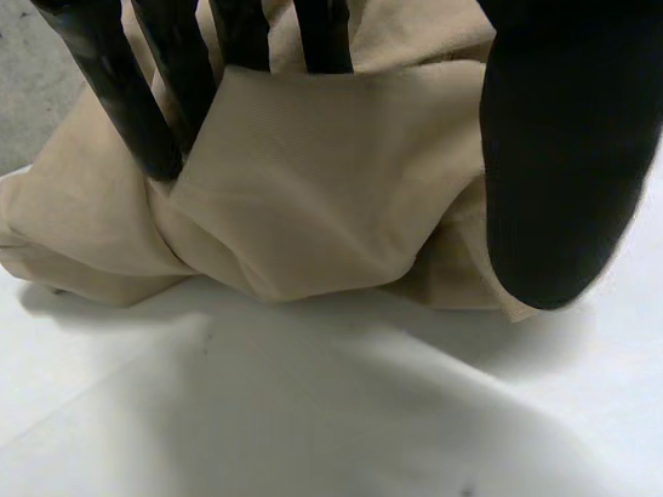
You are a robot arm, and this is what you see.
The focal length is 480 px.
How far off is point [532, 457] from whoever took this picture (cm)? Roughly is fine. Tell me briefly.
The depth of point [532, 457] is 19 cm.
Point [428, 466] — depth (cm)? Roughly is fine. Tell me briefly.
Point [428, 466] is at a depth of 19 cm.
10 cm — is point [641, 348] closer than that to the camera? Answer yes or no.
no
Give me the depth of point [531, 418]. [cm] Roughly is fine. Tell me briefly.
The distance between the lens and point [531, 418] is 20 cm.
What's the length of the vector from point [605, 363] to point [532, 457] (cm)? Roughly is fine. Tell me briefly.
The vector from point [605, 363] to point [532, 457] has a length of 6 cm.
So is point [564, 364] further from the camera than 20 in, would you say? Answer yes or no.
no
